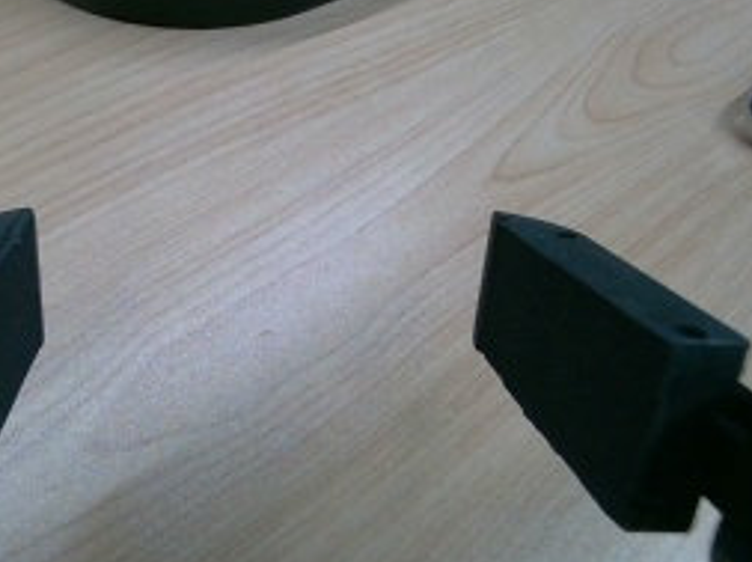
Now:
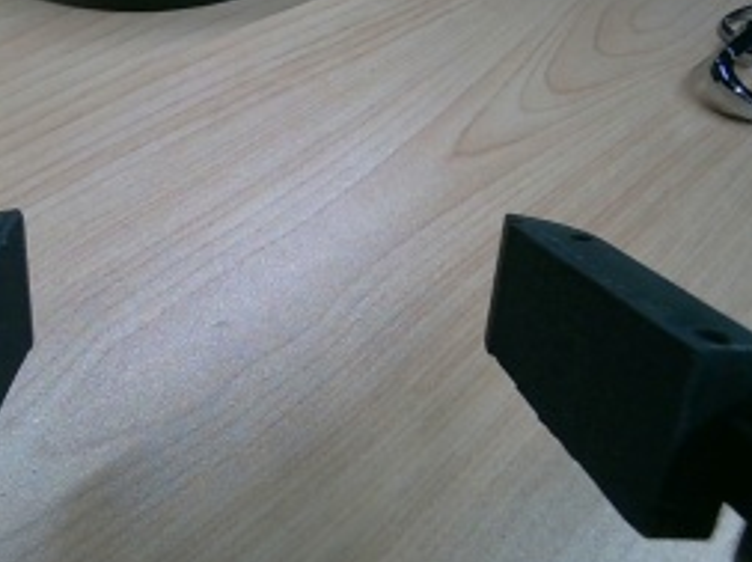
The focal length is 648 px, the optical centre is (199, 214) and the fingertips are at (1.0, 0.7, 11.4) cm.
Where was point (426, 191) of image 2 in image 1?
[464, 214]
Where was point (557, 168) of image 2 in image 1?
[594, 195]
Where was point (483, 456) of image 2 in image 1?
[518, 472]
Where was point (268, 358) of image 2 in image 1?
[312, 368]
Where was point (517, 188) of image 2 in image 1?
[554, 214]
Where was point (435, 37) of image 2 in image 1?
[474, 63]
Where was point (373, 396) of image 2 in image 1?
[412, 409]
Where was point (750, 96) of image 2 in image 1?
out of view
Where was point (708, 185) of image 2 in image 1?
[746, 219]
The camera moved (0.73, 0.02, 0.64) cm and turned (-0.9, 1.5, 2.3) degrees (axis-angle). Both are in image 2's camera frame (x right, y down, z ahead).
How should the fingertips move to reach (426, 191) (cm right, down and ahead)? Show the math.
Same point in image 1: (464, 214)
Lens distortion: small
With the camera's turn undone = (464, 214) rotated by (0.9, -1.5, -2.3) degrees = (444, 194)
Disparity in x = 444 - 426 = 18 px
Pixels from centre = 444 - 199 = 245 px
Depth = (focal length * move right - pixels from centre * move ahead) / disparity = (648 * 0.73 - 245 * 0.64) / 18 = (473.04 - 156.8) / 18 = 316.24 / 18 = 17.6 cm
Right of the camera = (x - centre x) * depth / focal length = (426 - 199) * 17.6 / 648 = 6.2 cm
Down from the camera = (y - centre y) * depth / focal length = (191 - 214) * 17.6 / 648 = -0.6 cm
From the fingertips = (right, down, depth) - fingertips = (6.2, -0.6, 17.6) - (1.0, 0.7, 11.4) = (5.2, -1.3, 6.2) cm
Between the fingers? no
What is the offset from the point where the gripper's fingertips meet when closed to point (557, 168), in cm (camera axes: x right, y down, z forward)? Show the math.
Same point in image 1: (594, 195)
Lens distortion: small
With the camera's turn undone = (594, 195) rotated by (0.9, -1.5, -2.3) degrees = (570, 170)
Disparity in x = 570 - 557 = 13 px
Pixels from centre = 570 - 199 = 371 px
Depth = (focal length * move right - pixels from centre * move ahead) / disparity = (648 * 0.73 - 371 * 0.64) / 13 = (473.04 - 237.44) / 13 = 235.6 / 13 = 18.1 cm
Right of the camera = (x - centre x) * depth / focal length = (557 - 199) * 18.1 / 648 = 10.0 cm
Down from the camera = (y - centre y) * depth / focal length = (168 - 214) * 18.1 / 648 = -1.3 cm
From the fingertips = (right, down, depth) - fingertips = (10.0, -1.3, 18.1) - (1.0, 0.7, 11.4) = (9.0, -2.0, 6.7) cm
Between the fingers? no
